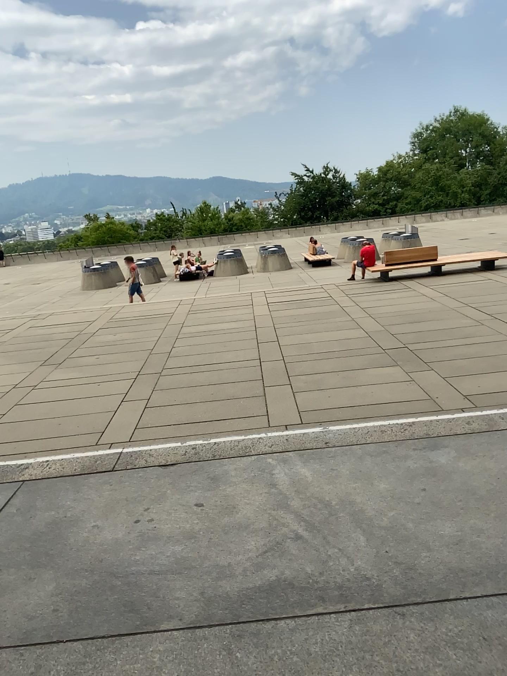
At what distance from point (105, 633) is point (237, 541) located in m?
0.68

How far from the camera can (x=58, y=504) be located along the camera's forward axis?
2975 millimetres

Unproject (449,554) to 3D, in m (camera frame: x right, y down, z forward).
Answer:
(0.77, 0.87, 2.23)

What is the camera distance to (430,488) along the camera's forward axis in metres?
2.76

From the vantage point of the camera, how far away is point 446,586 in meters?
2.06

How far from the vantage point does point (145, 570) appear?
2.34m

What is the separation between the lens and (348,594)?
2.07 m

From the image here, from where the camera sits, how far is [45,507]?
2.96 metres

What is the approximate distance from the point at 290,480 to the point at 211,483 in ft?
1.43

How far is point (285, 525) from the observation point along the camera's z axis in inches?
101

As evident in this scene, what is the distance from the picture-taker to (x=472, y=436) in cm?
337

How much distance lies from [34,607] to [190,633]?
664 millimetres

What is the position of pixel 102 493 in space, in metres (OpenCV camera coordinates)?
(-0.82, 0.86, 3.04)

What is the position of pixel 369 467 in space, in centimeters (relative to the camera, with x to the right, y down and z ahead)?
(62, 71, 304)

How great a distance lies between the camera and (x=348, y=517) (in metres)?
2.57
